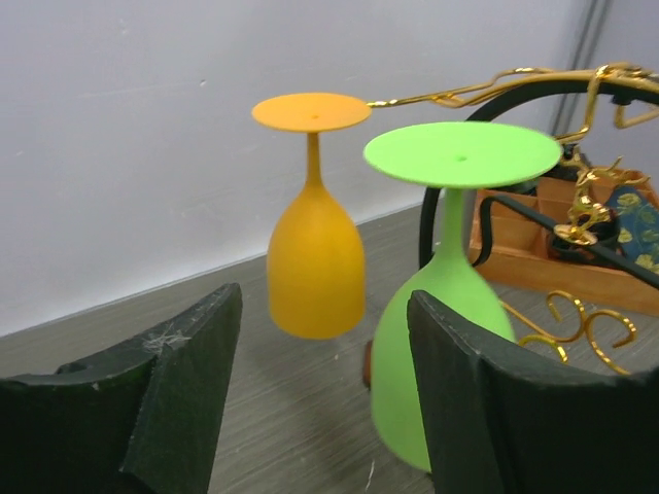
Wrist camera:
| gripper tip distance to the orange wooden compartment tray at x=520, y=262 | 41.3 centimetres |
